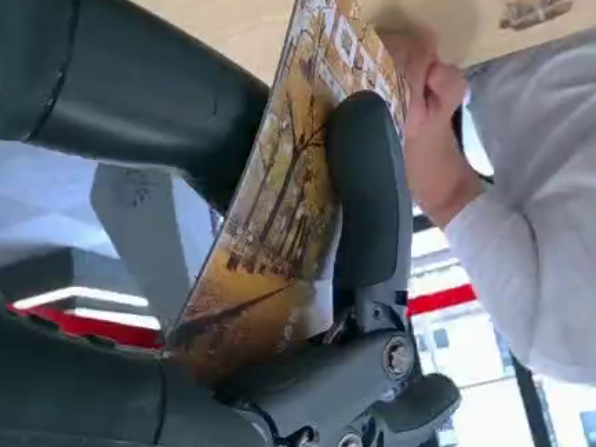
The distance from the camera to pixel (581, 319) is 64.1 centimeters.
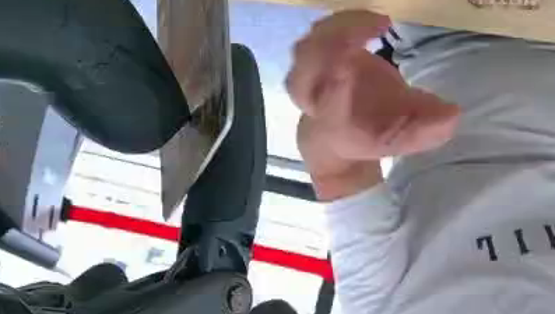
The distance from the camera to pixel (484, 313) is 70.2 centimeters.
